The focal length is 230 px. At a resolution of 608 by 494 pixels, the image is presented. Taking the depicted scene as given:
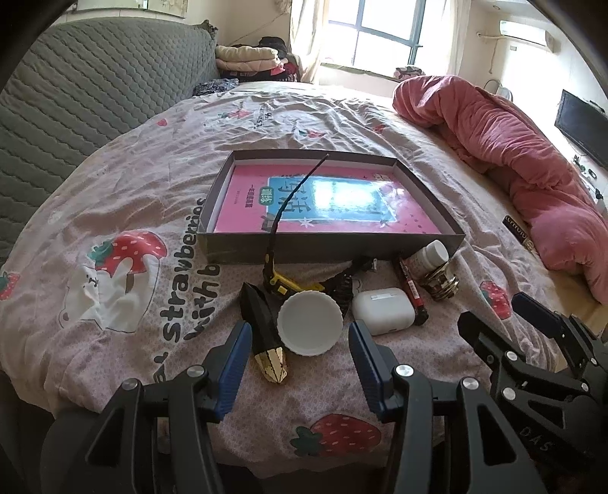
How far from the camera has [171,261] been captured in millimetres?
210

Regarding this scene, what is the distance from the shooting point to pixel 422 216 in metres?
0.301

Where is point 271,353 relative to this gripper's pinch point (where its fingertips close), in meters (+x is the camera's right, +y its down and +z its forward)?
(-0.022, 0.029, 0.031)

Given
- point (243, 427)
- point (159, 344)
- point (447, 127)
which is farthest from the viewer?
point (447, 127)

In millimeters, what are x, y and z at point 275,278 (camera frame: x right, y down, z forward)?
(-21, 10, 189)

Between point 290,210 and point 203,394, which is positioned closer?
point 203,394

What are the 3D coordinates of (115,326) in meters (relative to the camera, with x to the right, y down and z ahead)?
(-0.175, 0.057, 0.162)

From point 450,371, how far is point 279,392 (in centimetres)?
15.0

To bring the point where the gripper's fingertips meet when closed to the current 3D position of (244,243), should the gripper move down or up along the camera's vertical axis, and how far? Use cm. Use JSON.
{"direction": "up", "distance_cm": 5.6}

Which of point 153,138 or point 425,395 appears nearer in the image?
point 425,395

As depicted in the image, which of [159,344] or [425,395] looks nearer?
[425,395]

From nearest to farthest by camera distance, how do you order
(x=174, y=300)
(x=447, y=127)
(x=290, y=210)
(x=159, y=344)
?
(x=159, y=344), (x=174, y=300), (x=290, y=210), (x=447, y=127)

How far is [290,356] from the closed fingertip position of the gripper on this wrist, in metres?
0.056

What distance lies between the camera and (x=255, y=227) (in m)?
0.255

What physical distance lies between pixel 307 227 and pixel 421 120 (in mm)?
941

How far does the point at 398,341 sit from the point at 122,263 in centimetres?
29.0

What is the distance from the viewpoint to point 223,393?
7.1 centimetres

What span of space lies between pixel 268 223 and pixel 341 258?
93 millimetres

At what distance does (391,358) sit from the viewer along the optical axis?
8.5 centimetres

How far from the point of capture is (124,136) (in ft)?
1.529

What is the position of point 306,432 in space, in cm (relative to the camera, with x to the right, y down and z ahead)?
(0.3, 12.3, 14.1)

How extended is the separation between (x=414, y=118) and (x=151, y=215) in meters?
1.075

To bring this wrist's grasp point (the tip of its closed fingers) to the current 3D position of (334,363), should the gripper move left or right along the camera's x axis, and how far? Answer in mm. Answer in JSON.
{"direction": "right", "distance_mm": 26}

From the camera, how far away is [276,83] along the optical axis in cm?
125.5

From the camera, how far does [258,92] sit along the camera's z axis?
2.638ft

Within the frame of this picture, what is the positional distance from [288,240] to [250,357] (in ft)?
0.350

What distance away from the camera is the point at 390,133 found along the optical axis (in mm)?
549
